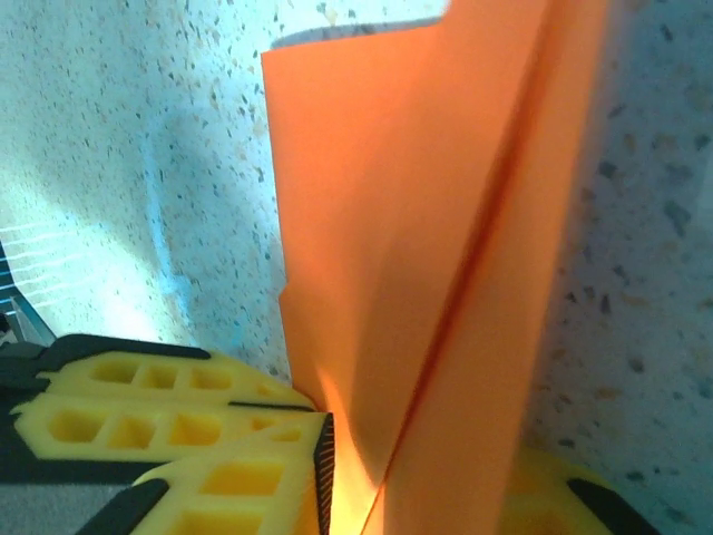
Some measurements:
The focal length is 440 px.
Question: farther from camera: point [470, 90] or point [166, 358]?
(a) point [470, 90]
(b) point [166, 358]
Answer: (b)

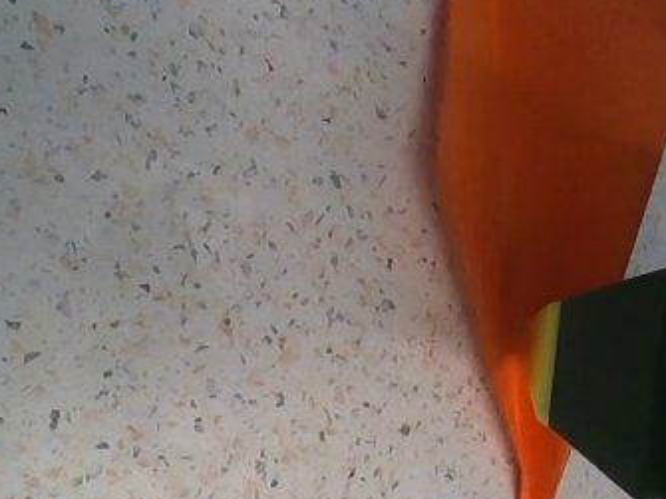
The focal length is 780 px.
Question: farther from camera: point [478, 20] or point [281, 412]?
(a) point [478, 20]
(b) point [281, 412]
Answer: (a)

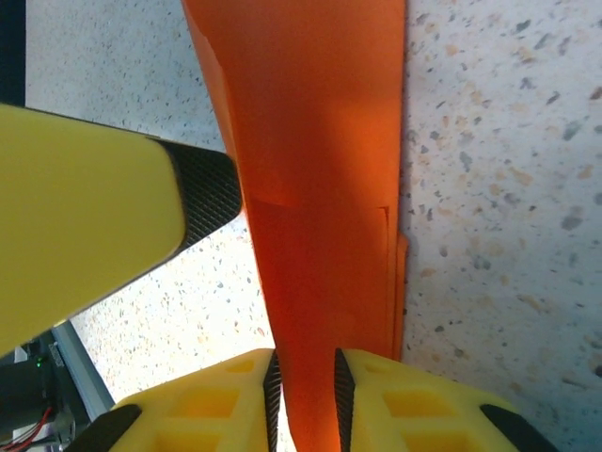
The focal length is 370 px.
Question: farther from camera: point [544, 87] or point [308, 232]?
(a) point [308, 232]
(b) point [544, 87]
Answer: (a)

